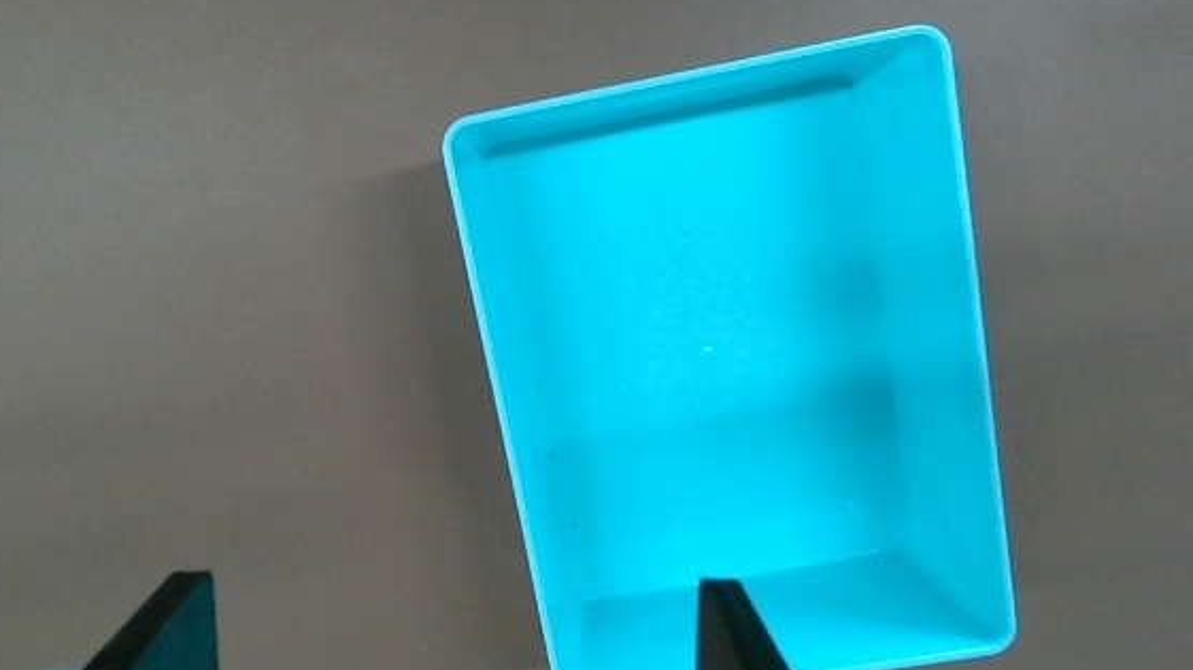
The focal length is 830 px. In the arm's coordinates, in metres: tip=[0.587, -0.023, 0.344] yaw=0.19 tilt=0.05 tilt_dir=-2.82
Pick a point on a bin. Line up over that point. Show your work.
Bin: at (726, 335)
Going straight down, the gripper lands at: (525, 324)
Offset right in the image: about 0.123 m
Offset up in the image: about -0.008 m
Image right, in the arm's axes = (cos(yaw), sin(yaw)) = (cos(0.19), sin(0.19)) = (0.982, 0.189)
Image up, in the arm's axes = (-sin(yaw), cos(yaw)) = (-0.189, 0.982)
Move = offset right * image right + offset up * image up = 0.123 * (0.982, 0.189) + (-0.008) * (-0.189, 0.982) = (0.122, 0.015) m
Goal = tip + move = (0.587, -0.023) + (0.122, 0.015) = (0.709, -0.008) m
Distance to move = sqrt(0.122^2 + 0.015^2) = 0.123 m
Lined up to begin with (within 0.02 m)? 0.123 >= 0.02, so no
